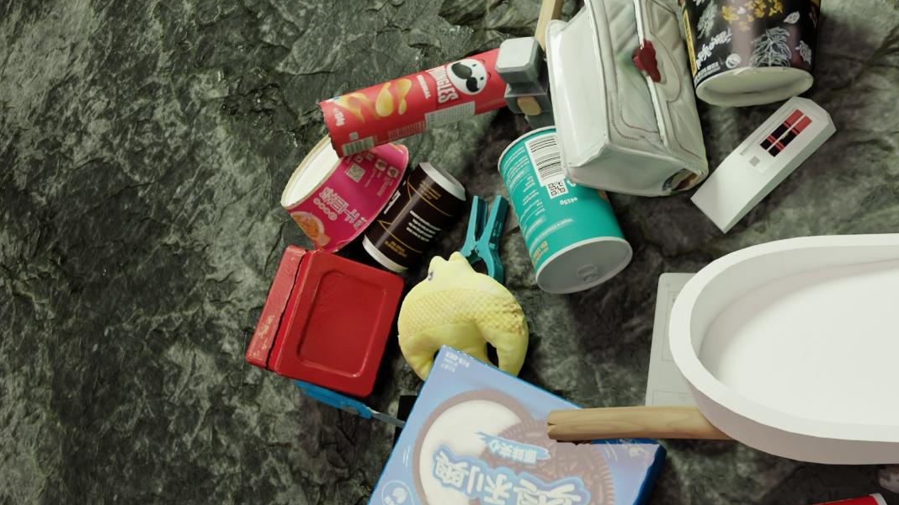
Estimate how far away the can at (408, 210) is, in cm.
94.0
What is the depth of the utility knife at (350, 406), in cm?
93.5
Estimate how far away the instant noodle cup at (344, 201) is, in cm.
98.2
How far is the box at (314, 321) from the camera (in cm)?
93.7
